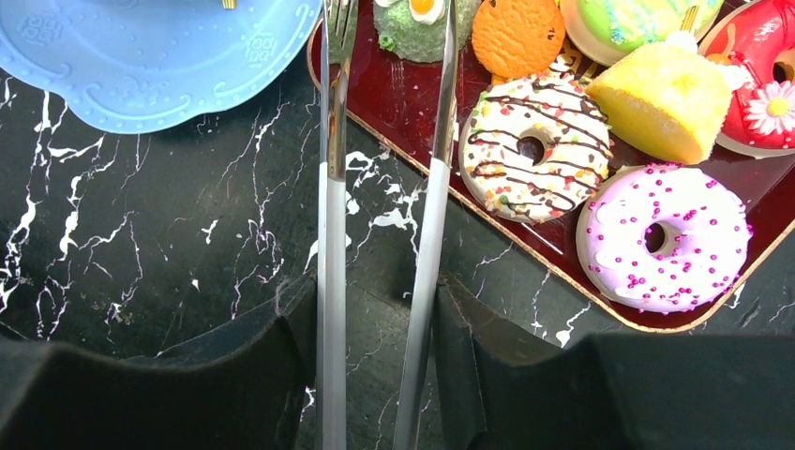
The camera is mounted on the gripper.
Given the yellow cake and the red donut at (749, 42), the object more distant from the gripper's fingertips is the red donut.
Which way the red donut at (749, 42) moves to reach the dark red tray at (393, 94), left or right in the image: left.
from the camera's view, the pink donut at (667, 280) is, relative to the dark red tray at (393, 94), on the right.
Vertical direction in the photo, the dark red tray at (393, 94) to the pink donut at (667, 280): down.
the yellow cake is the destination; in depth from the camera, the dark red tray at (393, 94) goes closer
